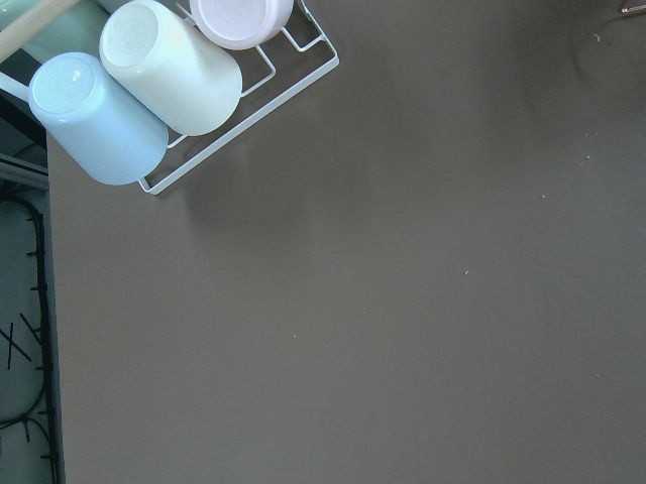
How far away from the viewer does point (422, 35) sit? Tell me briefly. Roughly 16.9 in.
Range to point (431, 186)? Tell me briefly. Estimated at 16.4 in.
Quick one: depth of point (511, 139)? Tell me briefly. Depth: 16.0 in.
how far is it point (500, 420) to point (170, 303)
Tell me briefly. I'd say 12.4 in.
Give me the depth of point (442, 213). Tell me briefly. It's roughly 16.2 in from the lens.
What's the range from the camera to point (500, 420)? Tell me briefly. Depth: 15.3 in.
